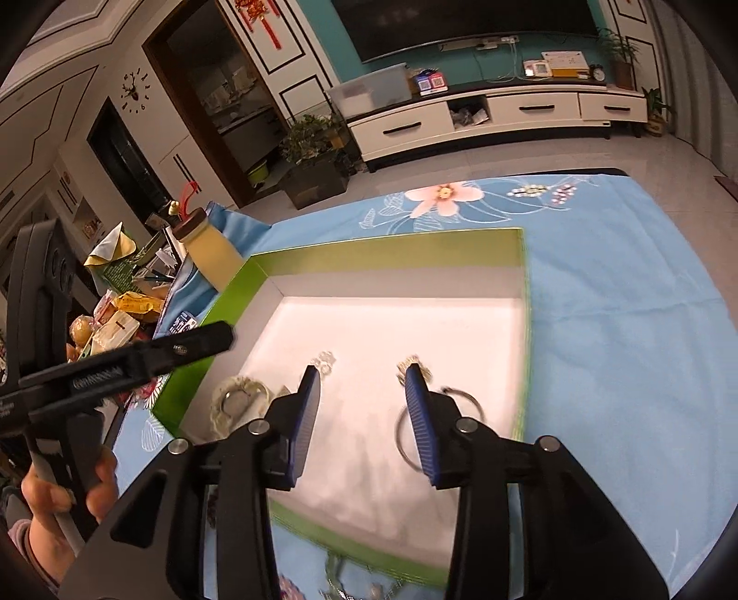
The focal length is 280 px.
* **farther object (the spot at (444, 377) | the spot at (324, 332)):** The spot at (324, 332)
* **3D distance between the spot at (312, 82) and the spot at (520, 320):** 2073 millimeters
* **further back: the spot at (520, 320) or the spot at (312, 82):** The spot at (312, 82)
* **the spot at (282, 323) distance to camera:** 315 millimeters
